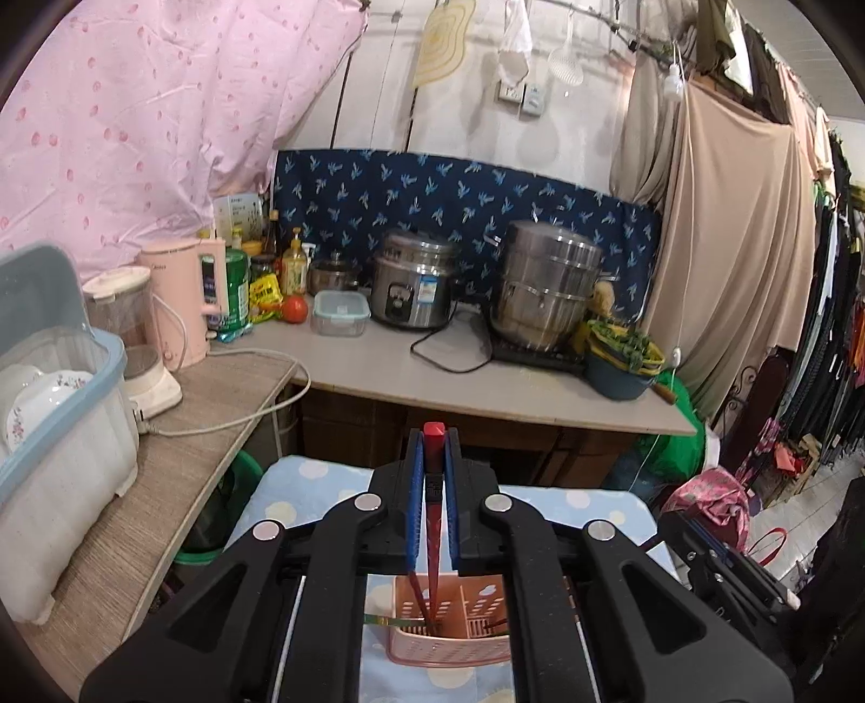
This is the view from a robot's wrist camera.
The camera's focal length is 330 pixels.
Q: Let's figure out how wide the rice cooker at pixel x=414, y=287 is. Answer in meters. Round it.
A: The rice cooker at pixel x=414, y=287: about 0.22 meters.
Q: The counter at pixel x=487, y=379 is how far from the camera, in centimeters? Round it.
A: The counter at pixel x=487, y=379 sits about 78 centimeters away.
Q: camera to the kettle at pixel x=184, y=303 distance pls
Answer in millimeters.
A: Estimated at 495 millimeters.
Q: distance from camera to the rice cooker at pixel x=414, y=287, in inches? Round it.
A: Roughly 34 inches from the viewpoint.
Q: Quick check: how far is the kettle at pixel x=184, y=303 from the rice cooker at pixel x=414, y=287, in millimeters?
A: They're about 568 millimeters apart.
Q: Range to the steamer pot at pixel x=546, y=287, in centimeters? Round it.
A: Roughly 78 centimeters.
